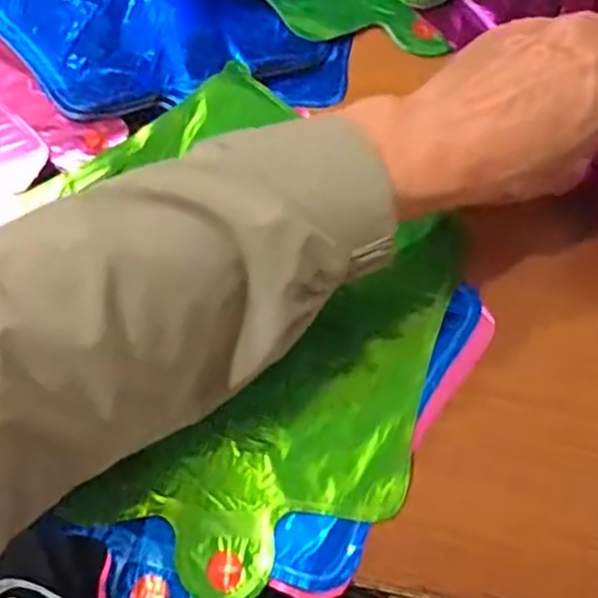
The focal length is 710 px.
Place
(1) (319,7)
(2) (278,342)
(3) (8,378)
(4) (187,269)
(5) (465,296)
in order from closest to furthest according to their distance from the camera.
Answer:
(3) (8,378) → (4) (187,269) → (2) (278,342) → (5) (465,296) → (1) (319,7)

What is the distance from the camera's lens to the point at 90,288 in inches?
9.03

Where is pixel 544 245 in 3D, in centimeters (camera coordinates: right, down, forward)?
(13.9, -3.1, 41.1)

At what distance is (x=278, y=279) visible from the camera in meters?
0.257

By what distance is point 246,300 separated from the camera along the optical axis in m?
0.270

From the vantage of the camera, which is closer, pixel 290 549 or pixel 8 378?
pixel 8 378

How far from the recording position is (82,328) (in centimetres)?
22.7

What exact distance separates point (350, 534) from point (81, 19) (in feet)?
1.077

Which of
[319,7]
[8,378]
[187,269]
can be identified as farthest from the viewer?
[319,7]

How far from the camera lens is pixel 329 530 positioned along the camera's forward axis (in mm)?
317

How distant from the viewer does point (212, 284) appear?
25.6cm

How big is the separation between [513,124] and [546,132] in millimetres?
15

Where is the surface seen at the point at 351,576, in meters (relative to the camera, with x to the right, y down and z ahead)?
(0.022, 0.120, 0.312)

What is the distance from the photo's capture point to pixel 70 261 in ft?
0.748

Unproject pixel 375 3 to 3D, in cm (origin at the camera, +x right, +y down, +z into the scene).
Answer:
(4.9, -18.9, 45.0)

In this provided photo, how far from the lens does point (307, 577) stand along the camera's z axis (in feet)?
1.014

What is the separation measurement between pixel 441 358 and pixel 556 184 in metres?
0.098

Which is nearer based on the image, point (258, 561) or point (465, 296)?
point (258, 561)

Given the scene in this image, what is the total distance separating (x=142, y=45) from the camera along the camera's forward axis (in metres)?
0.413

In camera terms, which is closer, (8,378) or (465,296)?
(8,378)

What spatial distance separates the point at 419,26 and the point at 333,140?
196mm

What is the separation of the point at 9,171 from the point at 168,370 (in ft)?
0.591

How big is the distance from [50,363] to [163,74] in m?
0.240
